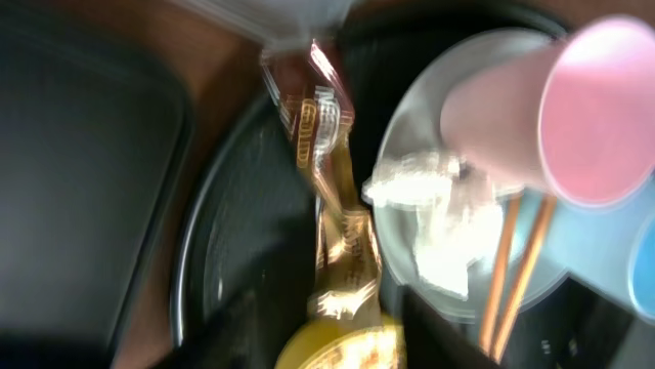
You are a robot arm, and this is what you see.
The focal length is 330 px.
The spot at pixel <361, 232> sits 0.18m from the camera.
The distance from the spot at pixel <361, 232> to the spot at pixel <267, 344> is 0.10m.
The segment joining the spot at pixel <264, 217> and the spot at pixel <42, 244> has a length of 0.11m.
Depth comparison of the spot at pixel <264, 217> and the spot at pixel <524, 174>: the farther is the spot at pixel <264, 217>.
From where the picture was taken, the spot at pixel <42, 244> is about 0.17m away.
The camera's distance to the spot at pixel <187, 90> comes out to 0.18m.
